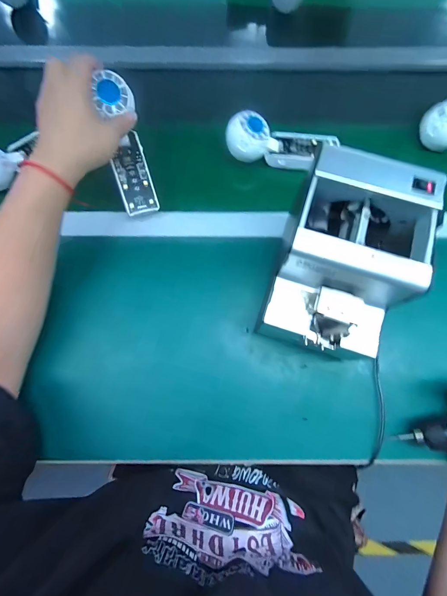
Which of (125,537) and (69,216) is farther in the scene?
(69,216)

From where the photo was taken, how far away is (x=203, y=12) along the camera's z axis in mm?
767

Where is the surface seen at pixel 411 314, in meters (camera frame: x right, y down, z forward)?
(0.352, 0.030, 0.521)

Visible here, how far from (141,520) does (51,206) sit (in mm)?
349

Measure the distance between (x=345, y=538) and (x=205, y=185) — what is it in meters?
0.687

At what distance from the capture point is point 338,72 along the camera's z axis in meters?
0.577

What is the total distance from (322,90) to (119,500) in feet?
2.562

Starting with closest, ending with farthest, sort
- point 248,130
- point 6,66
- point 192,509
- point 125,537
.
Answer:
point 125,537 < point 192,509 < point 248,130 < point 6,66

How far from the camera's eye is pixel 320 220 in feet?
1.157

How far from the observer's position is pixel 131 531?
263 millimetres

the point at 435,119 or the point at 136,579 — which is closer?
the point at 136,579

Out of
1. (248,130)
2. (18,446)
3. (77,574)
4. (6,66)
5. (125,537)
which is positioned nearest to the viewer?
(77,574)

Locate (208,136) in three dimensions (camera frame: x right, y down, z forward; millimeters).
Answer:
(-30, -331, 581)

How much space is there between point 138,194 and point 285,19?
55.9cm

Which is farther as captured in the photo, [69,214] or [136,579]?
[69,214]

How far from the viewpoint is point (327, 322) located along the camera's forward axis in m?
0.284

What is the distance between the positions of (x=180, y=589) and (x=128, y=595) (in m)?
0.040

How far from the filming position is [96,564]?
0.706ft

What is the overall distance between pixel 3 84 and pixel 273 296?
3.151 feet

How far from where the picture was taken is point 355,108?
23.32 inches

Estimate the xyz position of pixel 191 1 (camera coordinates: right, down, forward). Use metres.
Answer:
(-0.084, -0.778, 0.751)

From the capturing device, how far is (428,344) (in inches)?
18.88

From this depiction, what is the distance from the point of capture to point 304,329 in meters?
0.299
